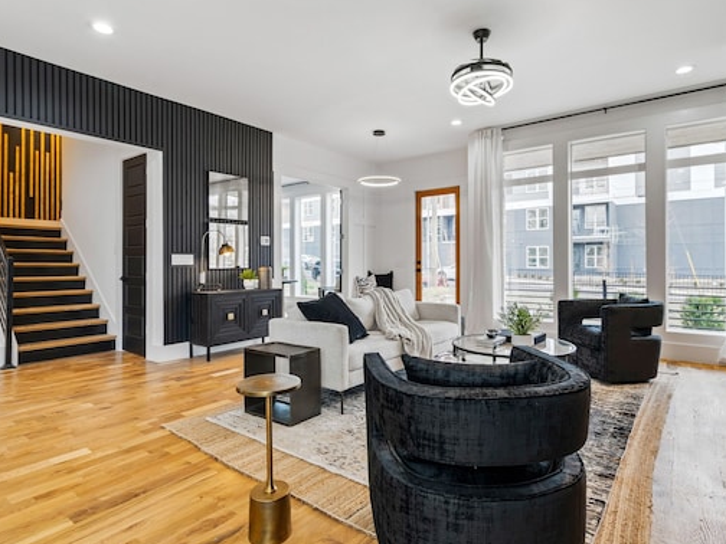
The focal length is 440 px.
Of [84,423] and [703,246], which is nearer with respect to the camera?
[84,423]

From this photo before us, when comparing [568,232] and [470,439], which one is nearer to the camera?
[470,439]

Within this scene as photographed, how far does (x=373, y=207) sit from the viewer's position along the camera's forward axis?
8.04m

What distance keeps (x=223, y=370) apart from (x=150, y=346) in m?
1.06

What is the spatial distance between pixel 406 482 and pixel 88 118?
4.60m

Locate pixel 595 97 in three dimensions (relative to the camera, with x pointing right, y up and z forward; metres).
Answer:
(2.64, 1.99, 4.88)

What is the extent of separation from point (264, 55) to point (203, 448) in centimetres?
319

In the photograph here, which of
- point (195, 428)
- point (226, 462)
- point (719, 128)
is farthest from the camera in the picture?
point (719, 128)

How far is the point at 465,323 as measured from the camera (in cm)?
636

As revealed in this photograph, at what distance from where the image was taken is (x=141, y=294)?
17.2 ft

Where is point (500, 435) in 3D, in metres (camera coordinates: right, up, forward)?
(0.40, -0.47, 1.27)

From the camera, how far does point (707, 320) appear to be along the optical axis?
4740mm

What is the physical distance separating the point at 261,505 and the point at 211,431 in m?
1.31

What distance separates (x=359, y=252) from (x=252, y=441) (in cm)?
525

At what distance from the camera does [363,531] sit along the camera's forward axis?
1864 mm

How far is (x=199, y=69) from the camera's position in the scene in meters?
4.18

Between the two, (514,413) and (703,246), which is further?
(703,246)

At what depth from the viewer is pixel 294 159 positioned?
6.60 m

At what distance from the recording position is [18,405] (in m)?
3.54

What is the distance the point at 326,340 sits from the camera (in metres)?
3.28

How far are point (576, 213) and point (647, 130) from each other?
3.93ft

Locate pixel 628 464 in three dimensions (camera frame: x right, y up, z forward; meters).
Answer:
(1.48, -1.07, 2.44)

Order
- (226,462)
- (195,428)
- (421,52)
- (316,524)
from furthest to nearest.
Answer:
(421,52)
(195,428)
(226,462)
(316,524)
